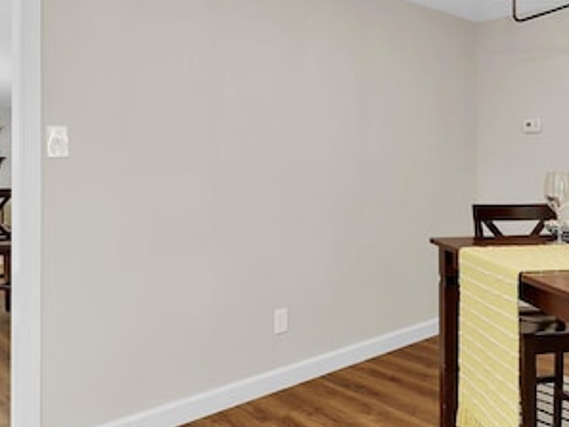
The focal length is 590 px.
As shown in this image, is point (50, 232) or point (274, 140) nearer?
point (50, 232)

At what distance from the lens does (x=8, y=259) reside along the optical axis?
195 inches

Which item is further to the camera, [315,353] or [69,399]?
[315,353]

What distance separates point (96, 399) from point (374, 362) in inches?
65.1

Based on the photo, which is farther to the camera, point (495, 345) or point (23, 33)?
point (23, 33)

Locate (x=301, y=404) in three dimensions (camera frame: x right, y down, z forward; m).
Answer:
(0.10, 0.93, 3.03)

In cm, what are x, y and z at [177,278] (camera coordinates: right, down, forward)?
(-48, 29, 283)

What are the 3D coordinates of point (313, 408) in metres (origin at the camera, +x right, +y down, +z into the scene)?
(0.15, 0.93, 2.97)

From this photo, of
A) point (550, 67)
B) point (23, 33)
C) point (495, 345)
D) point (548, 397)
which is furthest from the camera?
point (550, 67)

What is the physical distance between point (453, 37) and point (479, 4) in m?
0.33

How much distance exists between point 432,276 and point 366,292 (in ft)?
2.12

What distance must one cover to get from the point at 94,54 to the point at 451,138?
101 inches

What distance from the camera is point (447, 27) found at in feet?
13.2

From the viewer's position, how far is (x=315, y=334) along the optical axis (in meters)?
3.43

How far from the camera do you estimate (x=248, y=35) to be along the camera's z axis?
297cm

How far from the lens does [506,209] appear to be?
8.14ft

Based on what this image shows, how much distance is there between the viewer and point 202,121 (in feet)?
9.31

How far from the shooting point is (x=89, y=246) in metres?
2.54

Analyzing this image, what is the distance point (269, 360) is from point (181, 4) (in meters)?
1.85

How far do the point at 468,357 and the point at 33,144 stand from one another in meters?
1.75

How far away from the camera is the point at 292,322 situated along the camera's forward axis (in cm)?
331

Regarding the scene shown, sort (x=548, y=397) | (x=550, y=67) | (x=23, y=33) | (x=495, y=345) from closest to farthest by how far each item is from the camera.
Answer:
(x=495, y=345), (x=23, y=33), (x=548, y=397), (x=550, y=67)

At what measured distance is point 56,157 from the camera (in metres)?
2.41
